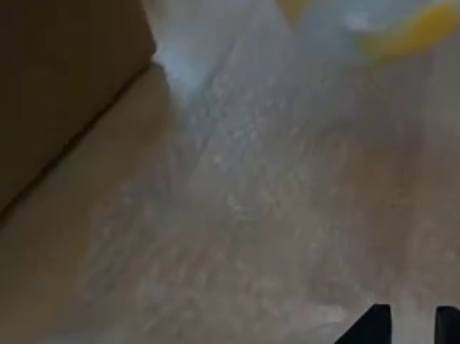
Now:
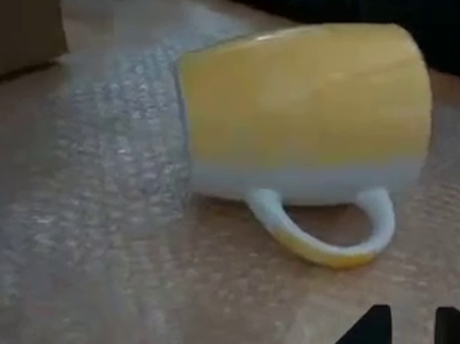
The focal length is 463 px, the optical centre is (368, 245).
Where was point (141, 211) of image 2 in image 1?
[265, 172]
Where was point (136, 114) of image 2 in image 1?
[227, 89]
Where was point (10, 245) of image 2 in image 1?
[191, 220]
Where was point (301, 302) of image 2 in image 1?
[408, 217]
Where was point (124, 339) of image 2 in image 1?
[294, 269]
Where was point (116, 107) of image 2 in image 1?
[209, 87]
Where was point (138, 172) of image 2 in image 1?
[250, 140]
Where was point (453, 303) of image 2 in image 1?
out of view
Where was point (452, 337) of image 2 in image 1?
on the gripper
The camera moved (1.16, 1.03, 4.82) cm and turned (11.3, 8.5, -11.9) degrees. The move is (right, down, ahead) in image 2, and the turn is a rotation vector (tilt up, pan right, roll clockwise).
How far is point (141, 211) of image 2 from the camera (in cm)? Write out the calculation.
In image 1: (265, 172)
Lens distortion: small
With the camera's turn undone = (265, 172) rotated by (-11.3, -8.5, 11.9) degrees = (201, 235)
Disparity in x = 201 - 141 = 60 px
Pixels from centre = 201 - 368 = -167 px
Depth = (focal length × move right - pixels from centre × move ahead) / disparity = (463 × 1.16 - (-167) × 4.82) / 60 = (537.08 - (-804.94)) / 60 = 1342.02 / 60 = 22.4 cm
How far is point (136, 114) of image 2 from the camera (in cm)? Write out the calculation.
In image 1: (227, 89)
Lens distortion: small
With the camera's turn undone = (227, 89) rotated by (-11.3, -8.5, 11.9) degrees = (185, 147)
Disparity in x = 185 - 136 = 49 px
Pixels from centre = 185 - 368 = -183 px
Depth = (focal length × move right - pixels from centre × move ahead) / disparity = (463 × 1.16 - (-183) × 4.82) / 49 = (537.08 - (-882.06)) / 49 = 1419.14 / 49 = 29.0 cm
